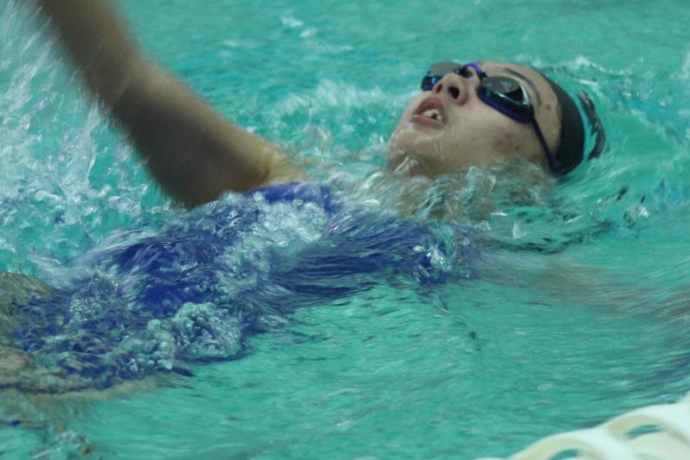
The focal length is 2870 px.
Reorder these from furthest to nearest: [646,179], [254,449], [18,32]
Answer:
[646,179], [18,32], [254,449]

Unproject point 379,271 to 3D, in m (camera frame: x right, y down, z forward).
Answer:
(0.07, 0.09, 6.12)

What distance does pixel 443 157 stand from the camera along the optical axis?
6.74 meters

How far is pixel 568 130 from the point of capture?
7.12 metres

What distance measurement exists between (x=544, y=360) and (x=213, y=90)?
130 inches

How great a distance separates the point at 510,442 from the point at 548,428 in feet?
0.46

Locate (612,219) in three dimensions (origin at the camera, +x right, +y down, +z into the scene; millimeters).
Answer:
(660, -26, 7057)

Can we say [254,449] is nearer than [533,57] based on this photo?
Yes

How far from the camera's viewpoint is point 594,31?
9.25 metres

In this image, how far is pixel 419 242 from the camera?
20.5 ft

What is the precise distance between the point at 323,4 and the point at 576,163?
2.77 metres

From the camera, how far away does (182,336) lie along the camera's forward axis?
555 centimetres

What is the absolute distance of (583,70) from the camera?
8687 mm

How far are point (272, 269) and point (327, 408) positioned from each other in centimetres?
86

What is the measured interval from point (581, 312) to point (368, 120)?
238 centimetres

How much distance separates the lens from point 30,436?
487 cm

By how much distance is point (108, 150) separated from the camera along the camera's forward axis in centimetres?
691

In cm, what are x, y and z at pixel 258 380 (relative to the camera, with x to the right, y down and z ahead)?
(-16, 28, 544)

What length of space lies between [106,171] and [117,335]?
170cm

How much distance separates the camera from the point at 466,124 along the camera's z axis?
6.76 meters

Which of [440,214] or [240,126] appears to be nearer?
[440,214]

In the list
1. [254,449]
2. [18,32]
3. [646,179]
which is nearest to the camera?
[254,449]

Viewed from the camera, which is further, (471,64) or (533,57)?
(533,57)
